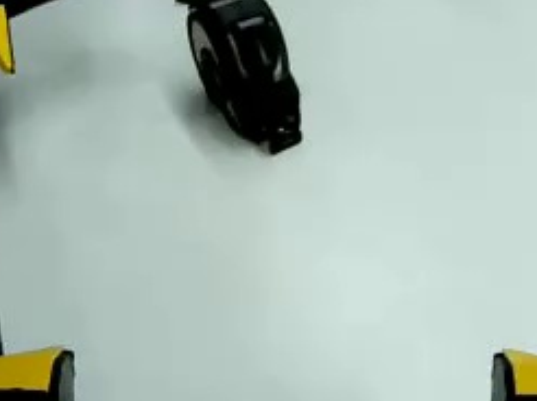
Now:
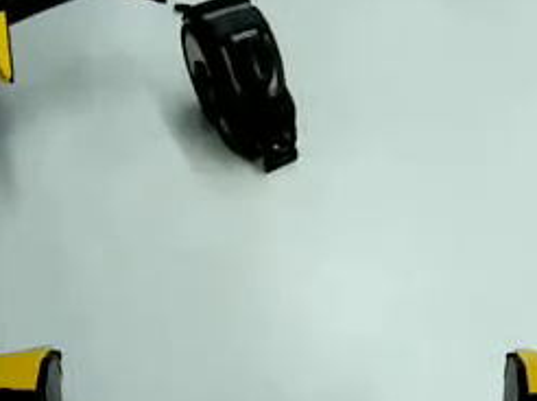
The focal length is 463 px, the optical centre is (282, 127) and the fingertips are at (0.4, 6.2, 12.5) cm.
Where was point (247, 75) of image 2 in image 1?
[254, 60]
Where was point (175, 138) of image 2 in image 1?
[182, 124]
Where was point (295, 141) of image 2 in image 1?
[299, 125]
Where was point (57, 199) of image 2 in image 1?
[61, 189]
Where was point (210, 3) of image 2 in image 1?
out of view
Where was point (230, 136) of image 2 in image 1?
[236, 119]
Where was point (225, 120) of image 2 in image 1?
[232, 105]
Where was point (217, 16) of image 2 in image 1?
[222, 5]
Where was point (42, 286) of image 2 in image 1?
[49, 277]
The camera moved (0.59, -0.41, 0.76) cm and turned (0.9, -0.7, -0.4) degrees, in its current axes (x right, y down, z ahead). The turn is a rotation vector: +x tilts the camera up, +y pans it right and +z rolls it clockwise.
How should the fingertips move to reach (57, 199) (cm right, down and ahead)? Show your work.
In image 1: (61, 189)
Lens distortion: too large to triangulate
Depth: about 27.4 cm
Right of the camera: about -14.6 cm
Down from the camera: about 4.7 cm
Offset = (right, down, depth) - fingertips = (-14.6, 4.7, 27.4) - (0.4, 6.2, 12.5) = (-15.0, -1.5, 14.9) cm
If I closed now, would that point be between the fingertips? no
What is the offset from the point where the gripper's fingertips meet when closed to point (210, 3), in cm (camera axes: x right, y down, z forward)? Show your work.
In image 1: out of view, so can't triangulate
Depth: about 27.9 cm
Right of the camera: about -4.5 cm
Down from the camera: about -7.8 cm
Offset = (right, down, depth) - fingertips = (-4.5, -7.8, 27.9) - (0.4, 6.2, 12.5) = (-4.9, -14.0, 15.4) cm
If I closed now, would that point be between the fingertips? no
